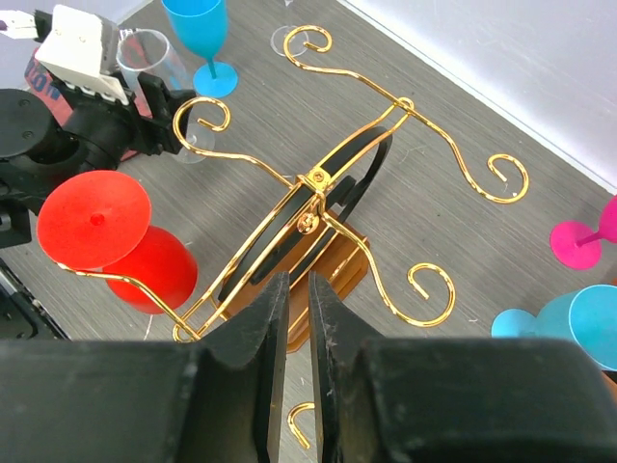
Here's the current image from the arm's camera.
Ranking the spot at pixel <589, 311> and the spot at pixel <517, 69> by distance from the camera, which comes out farther?
Answer: spot at pixel <517, 69>
camera to the spot at pixel <31, 304> distance pls
In cm, please.
Answer: 51.9
Quick one: depth of the spot at pixel <69, 330>? In cm, please.
Answer: 50.8
camera to the spot at pixel <73, 137> distance pls
In cm, please.
Answer: 33.1
Camera-wise, the spot at pixel <482, 69> or the spot at pixel <319, 322>, which is closer?
Answer: spot at pixel <319, 322>
